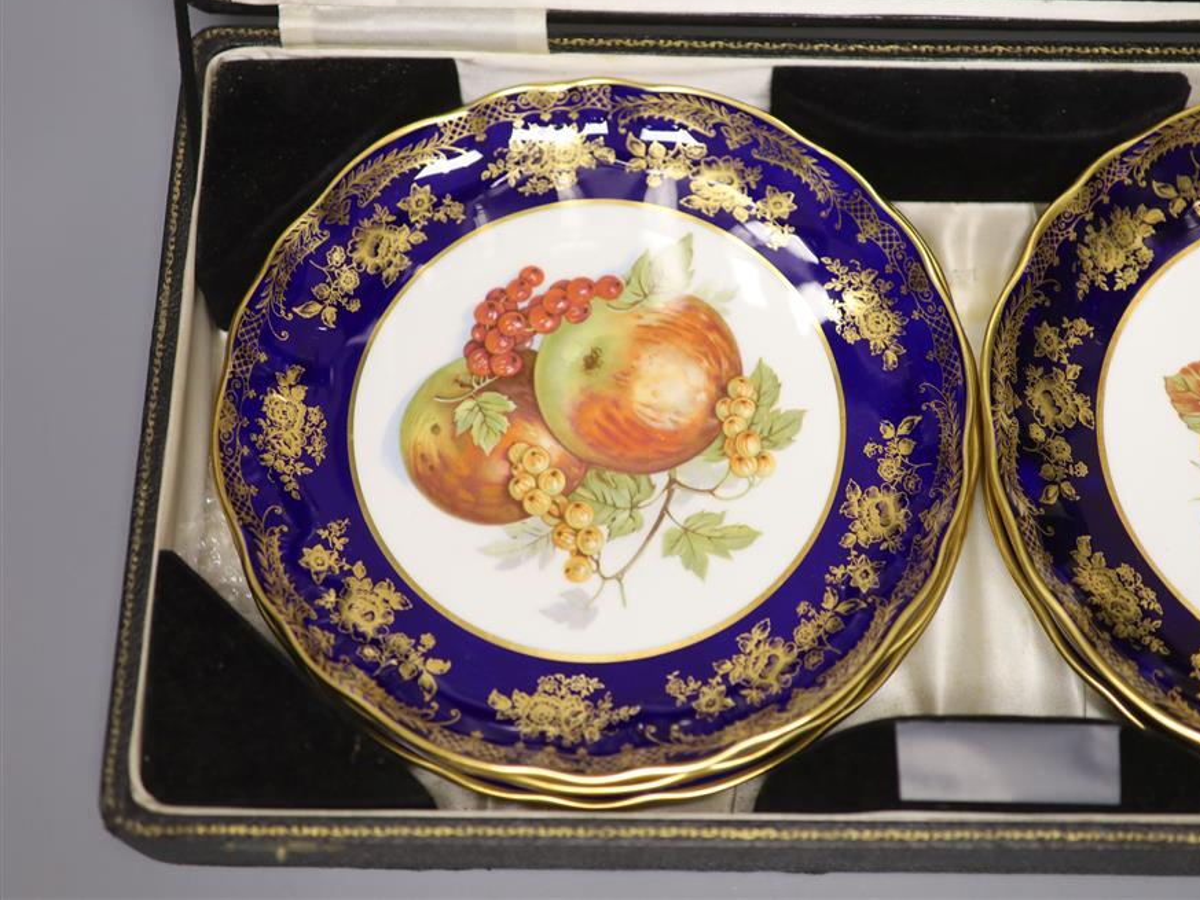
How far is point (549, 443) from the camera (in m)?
0.797
